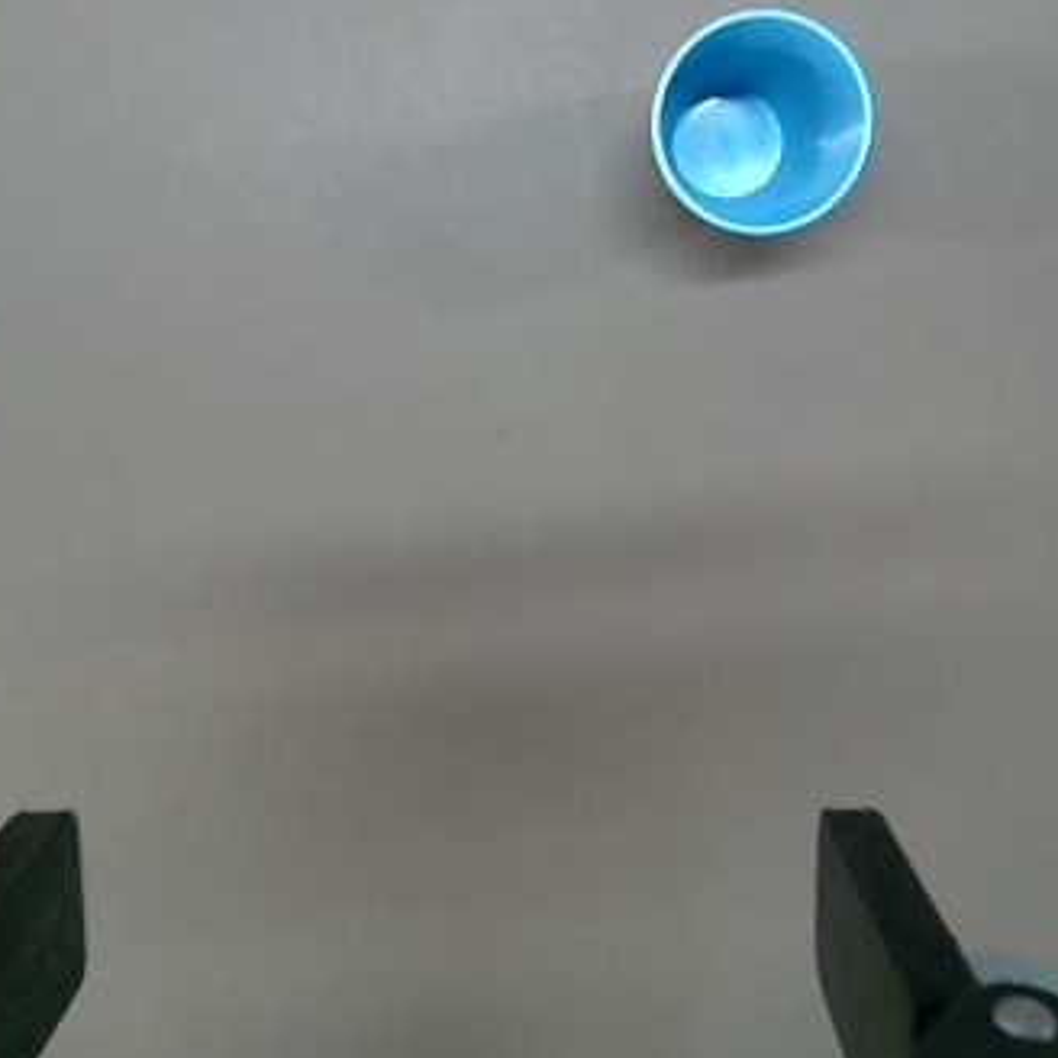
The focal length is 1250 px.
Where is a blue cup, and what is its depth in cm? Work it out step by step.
Pixel: (762, 111)
Edge pixels: (762, 11), (762, 233)
Apparent span = 233 − 11 = 222 px
Physical span ≈ 8.7 cm
Depth = focal length × physical span / apparent span = 1250 × 8.7 / 222 = 49.0 cm
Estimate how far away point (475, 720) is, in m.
0.58
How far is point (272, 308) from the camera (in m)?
0.56
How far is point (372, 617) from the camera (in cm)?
57.6
